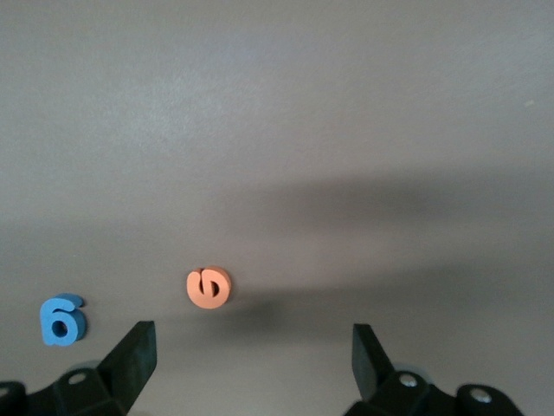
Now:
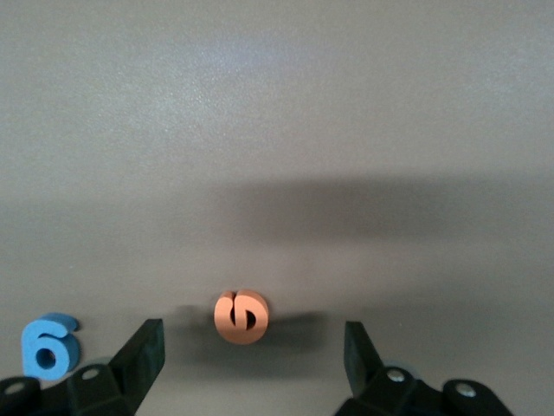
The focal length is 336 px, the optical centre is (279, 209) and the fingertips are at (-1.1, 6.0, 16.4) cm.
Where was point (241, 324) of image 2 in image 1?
[208, 292]
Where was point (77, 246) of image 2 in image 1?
[78, 239]
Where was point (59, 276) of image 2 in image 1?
[66, 263]
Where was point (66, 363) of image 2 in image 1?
[75, 332]
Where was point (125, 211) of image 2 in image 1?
[113, 210]
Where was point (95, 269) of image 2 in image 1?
[93, 257]
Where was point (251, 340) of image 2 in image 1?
[217, 304]
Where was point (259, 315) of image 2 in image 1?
[222, 285]
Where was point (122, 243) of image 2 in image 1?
[112, 234]
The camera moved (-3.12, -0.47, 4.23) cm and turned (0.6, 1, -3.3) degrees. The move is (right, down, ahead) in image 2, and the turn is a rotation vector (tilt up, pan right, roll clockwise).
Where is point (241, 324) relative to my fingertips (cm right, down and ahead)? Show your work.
Match in image 1: (208, 292)
Lens distortion: small
Corrected for the turn = (208, 292) rotated by (-0.6, -1, 3.3) degrees = (197, 292)
Disparity in x = 197 - 241 = -44 px
Pixels from centre = 197 - 279 = -82 px
Depth = (focal length * move right - pixels from centre * move ahead) / disparity = (336 * (-3.12) - (-82) * 4.23) / (-44) = (-1048.32 - (-346.86)) / (-44) = -701.46 / (-44) = 15.9 cm
Right of the camera = (x - centre x) * depth / focal length = (241 - 279) * 15.9 / 336 = -1.8 cm
Down from the camera = (y - centre y) * depth / focal length = (324 - 209) * 15.9 / 336 = 5.4 cm
Offset = (right, down, depth) - fingertips = (-1.8, 5.4, 15.9) - (-1.1, 6.0, 16.4) = (-0.7, -0.6, -0.5) cm
Between the fingers? yes
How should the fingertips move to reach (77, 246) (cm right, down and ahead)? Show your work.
Match in image 1: (78, 239)
Lens distortion: small
Corrected for the turn = (78, 239) rotated by (-0.6, -1, 3.3) degrees = (68, 231)
Disparity in y = 231 - 246 = -15 px
Pixels from centre = 231 - 209 = 22 px
Depth = (focal length * move down - pixels from centre * move ahead) / disparity = (336 * (-0.47) - 22 * 4.23) / (-15) = (-157.92 - 93.06) / (-15) = -250.98 / (-15) = 16.7 cm
Right of the camera = (x - centre x) * depth / focal length = (77 - 279) * 16.7 / 336 = -10.0 cm
Down from the camera = (y - centre y) * depth / focal length = (246 - 209) * 16.7 / 336 = 1.8 cm
Offset = (right, down, depth) - fingertips = (-10.0, 1.8, 16.7) - (-1.1, 6.0, 16.4) = (-8.9, -4.2, 0.3) cm
Between the fingers? no
